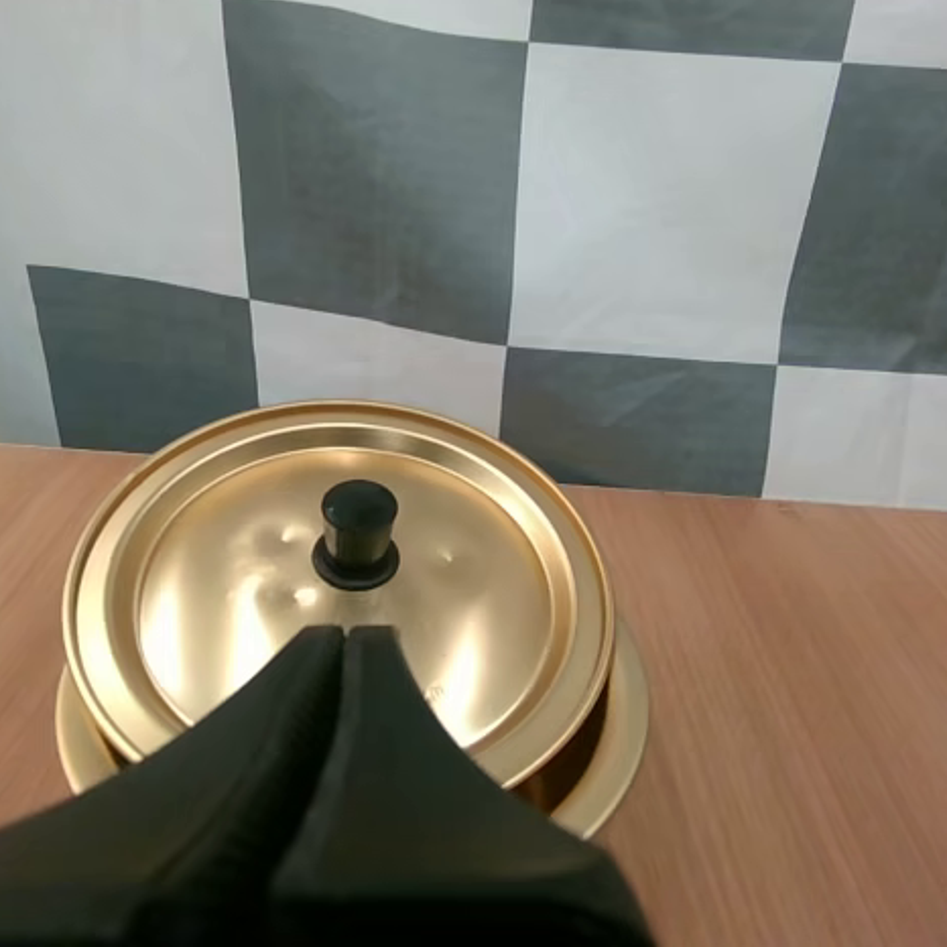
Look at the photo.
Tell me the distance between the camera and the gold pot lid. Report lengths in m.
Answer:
Roughly 0.265 m from the viewpoint.
